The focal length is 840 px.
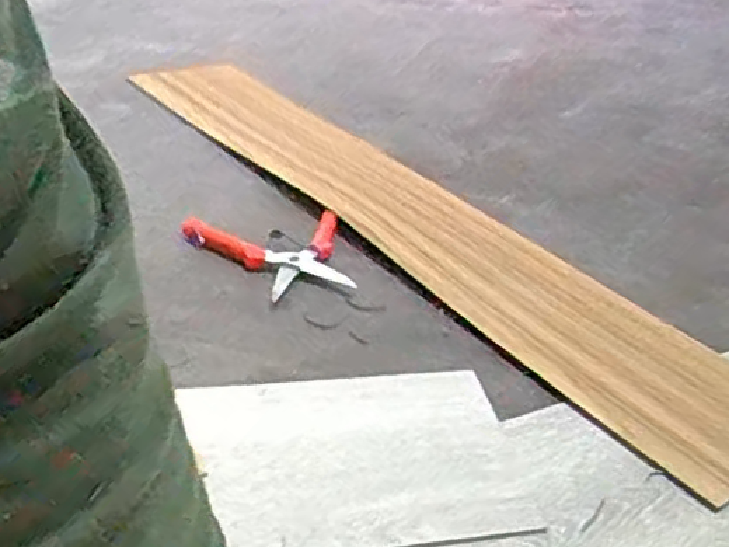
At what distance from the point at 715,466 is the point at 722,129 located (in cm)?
61.7

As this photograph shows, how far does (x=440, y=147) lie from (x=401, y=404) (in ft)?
1.610

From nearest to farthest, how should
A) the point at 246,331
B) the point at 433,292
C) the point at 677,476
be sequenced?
the point at 677,476 → the point at 246,331 → the point at 433,292

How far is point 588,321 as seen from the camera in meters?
0.667

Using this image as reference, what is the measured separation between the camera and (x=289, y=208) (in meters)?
0.814

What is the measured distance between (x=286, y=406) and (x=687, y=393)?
0.285m

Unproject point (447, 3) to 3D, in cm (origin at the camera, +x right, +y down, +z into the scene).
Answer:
(16.3, -52.7, 163.8)

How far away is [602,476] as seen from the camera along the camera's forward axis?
20.58 inches

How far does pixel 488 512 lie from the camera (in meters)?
0.492

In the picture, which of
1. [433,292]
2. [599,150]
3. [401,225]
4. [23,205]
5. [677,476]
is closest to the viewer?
[23,205]

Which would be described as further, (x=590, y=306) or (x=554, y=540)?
(x=590, y=306)

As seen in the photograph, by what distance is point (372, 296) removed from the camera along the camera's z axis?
26.59 inches

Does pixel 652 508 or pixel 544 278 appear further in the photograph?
pixel 544 278

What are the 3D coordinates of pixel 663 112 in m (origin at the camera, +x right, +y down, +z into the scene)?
(0.387, -0.207, 1.074)

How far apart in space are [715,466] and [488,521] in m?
0.162

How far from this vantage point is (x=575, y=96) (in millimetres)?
1117

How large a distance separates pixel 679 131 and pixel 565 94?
0.157 m

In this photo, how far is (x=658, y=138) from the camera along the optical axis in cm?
108.2

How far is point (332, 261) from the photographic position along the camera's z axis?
715 millimetres

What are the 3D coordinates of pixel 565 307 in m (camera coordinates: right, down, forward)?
(0.165, 0.028, 0.685)

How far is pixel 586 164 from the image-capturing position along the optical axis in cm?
109.8

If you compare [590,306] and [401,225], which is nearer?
[590,306]

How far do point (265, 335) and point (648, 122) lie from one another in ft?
2.202
